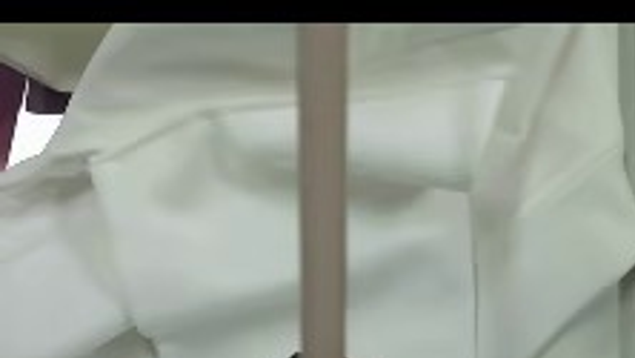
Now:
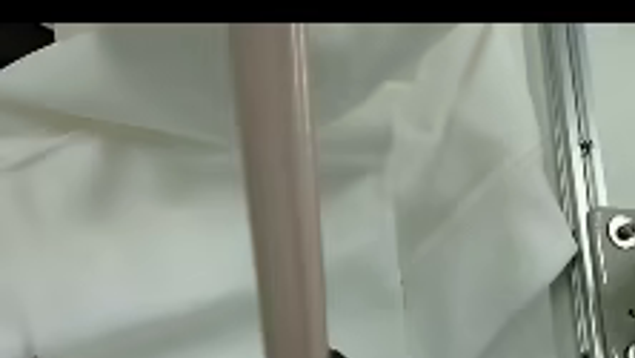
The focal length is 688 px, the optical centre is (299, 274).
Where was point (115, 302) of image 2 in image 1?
[207, 277]
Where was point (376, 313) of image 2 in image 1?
[443, 300]
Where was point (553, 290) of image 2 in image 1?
[622, 288]
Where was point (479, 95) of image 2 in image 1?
[562, 94]
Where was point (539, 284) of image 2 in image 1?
[606, 281]
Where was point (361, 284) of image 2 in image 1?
[431, 273]
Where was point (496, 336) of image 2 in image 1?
[560, 329]
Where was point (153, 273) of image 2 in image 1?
[241, 253]
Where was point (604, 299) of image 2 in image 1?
out of view
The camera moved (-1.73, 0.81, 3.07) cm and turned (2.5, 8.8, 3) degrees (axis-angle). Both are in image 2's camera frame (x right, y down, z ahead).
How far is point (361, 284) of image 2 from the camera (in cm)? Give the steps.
In image 1: (431, 273)
Lens distortion: small
Without the rotation = (431, 273) rotated by (-2.5, -8.8, -3) degrees = (324, 299)
Shift in x = 324 − 361 = -37 px
Pixels from centre = 324 − 299 = 25 px
Depth = (focal length × move right − pixels from centre × move ahead) / shift = (688 × (-1.73) − 25 × 3.07) / (-37) = (-1190.24 − 76.75) / (-37) = -1266.99 / (-37) = 34.2 cm
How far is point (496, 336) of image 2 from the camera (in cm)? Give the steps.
In image 1: (560, 329)
Lens distortion: small
Without the rotation = (560, 329) rotated by (-2.5, -8.8, -3) degrees = (449, 346)
Shift in x = 449 − 496 = -47 px
Pixels from centre = 449 − 299 = 150 px
Depth = (focal length × move right − pixels from centre × move ahead) / shift = (688 × (-1.73) − 150 × 3.07) / (-47) = (-1190.24 − 460.5) / (-47) = -1650.74 / (-47) = 35.1 cm
